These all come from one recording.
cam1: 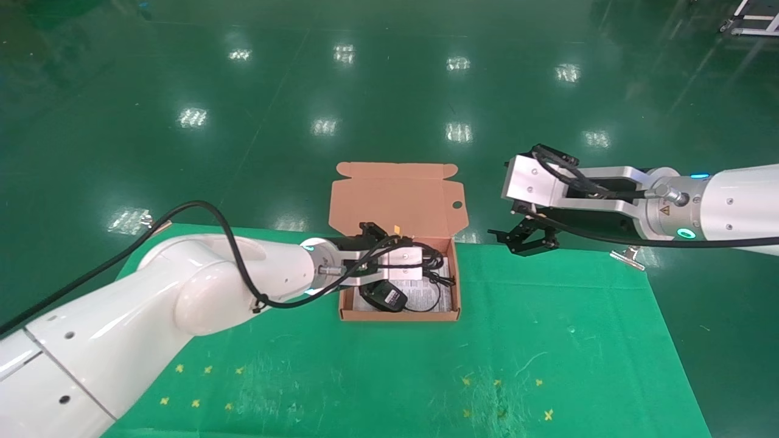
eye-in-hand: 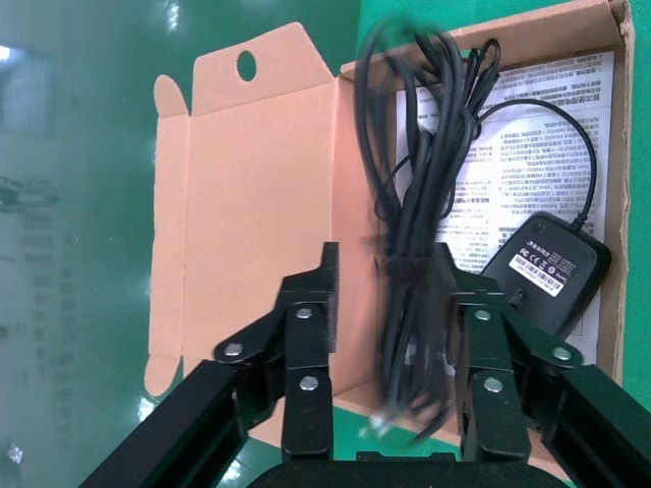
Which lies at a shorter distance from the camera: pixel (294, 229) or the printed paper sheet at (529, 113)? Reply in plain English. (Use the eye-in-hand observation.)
The printed paper sheet at (529, 113).
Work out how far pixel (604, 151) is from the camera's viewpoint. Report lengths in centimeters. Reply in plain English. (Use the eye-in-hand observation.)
Around 22.8 cm.
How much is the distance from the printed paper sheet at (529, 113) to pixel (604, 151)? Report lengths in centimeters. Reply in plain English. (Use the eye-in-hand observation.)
About 4.9 cm apart.
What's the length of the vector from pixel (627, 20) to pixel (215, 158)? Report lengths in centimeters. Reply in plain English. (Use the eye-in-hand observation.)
Around 31.4 cm.
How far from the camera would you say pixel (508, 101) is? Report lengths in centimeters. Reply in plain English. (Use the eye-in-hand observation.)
Approximately 26.2 cm.
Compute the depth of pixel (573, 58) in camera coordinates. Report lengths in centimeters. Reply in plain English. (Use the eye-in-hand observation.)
Estimated at 23.9 cm.
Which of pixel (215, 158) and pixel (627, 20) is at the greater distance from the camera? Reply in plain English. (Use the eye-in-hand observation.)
Pixel (215, 158) lies farther out.
